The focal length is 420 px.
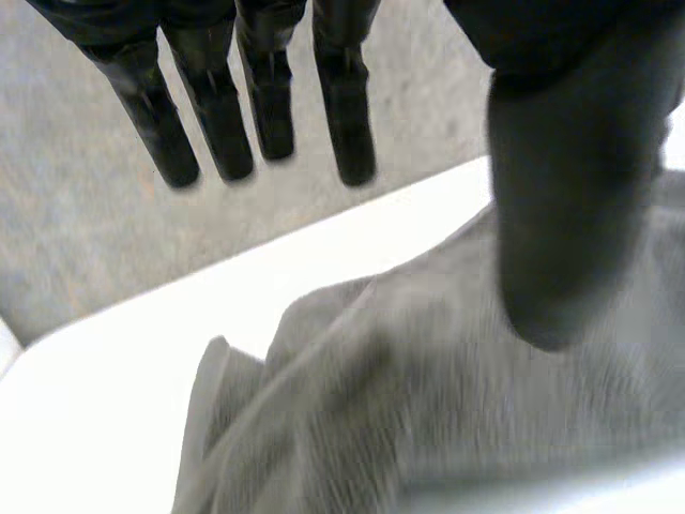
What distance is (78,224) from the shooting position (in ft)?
1.96

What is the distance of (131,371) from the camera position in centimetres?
46.5

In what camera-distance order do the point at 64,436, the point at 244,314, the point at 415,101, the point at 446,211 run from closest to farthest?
the point at 64,436
the point at 244,314
the point at 446,211
the point at 415,101

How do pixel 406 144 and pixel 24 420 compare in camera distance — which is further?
pixel 406 144

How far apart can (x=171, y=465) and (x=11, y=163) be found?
0.48 metres

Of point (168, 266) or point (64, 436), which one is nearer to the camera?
point (64, 436)

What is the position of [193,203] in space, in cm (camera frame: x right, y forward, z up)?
(-23.2, 64.7, 8.7)

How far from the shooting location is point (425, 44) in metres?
0.71

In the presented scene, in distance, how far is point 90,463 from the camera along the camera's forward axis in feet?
1.16

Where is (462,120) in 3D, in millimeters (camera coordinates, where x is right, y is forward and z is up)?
(221, 774, 259)

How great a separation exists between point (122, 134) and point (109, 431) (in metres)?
0.40

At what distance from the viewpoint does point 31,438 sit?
1.328ft

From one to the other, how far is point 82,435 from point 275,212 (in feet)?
1.36

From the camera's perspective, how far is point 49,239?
23.25 inches

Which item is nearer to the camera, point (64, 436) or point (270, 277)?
point (64, 436)

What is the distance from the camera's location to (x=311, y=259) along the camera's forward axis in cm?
59.9

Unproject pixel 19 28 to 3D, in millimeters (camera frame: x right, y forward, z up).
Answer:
(-399, 515, 286)

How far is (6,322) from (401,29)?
2.466ft

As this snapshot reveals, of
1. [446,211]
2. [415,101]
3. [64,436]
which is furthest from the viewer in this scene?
[415,101]

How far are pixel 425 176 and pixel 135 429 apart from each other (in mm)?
611

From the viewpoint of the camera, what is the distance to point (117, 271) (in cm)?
63.4

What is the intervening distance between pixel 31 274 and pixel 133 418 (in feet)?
1.14

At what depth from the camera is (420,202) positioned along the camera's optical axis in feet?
2.23
